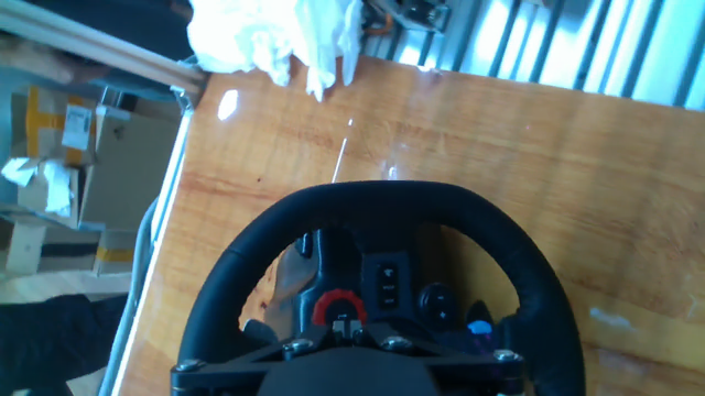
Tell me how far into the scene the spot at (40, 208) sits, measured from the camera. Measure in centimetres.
around 159.2 cm
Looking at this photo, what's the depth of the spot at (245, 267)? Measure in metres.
around 0.309 m
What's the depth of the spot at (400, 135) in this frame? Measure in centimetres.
around 53.0 cm
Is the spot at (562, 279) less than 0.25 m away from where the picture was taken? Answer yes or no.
no
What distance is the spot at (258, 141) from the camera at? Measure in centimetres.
around 62.8 cm
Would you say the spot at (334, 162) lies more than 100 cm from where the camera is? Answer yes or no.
no
